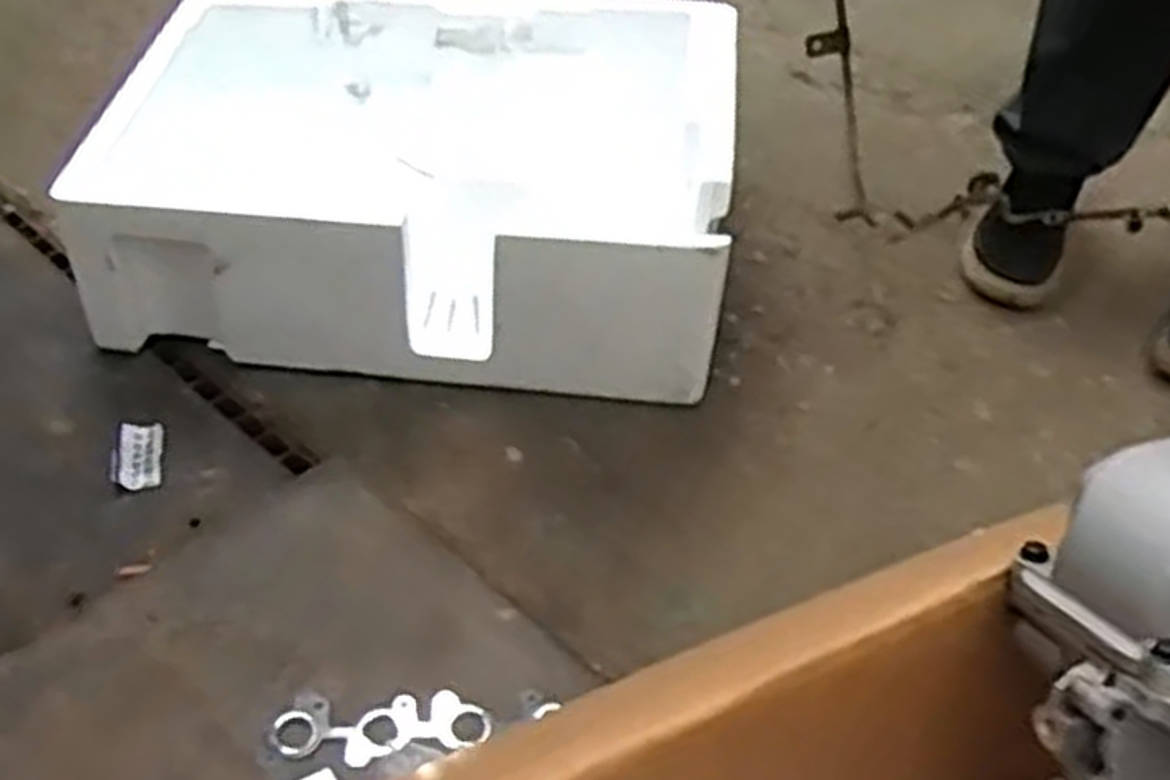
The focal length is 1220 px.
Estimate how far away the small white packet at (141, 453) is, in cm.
132.3
